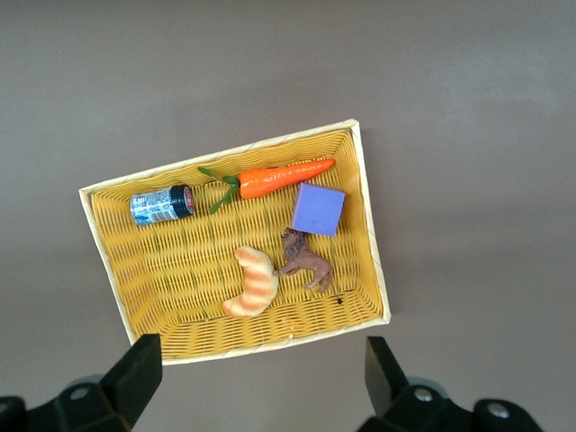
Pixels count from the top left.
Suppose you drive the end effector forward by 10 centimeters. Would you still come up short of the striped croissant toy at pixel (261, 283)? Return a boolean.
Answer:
true
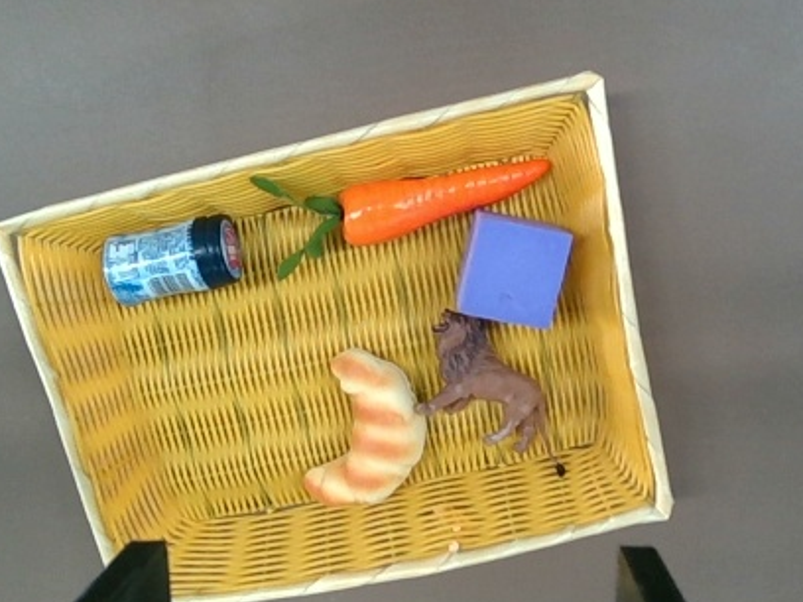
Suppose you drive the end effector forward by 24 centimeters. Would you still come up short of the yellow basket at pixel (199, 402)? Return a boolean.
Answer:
true
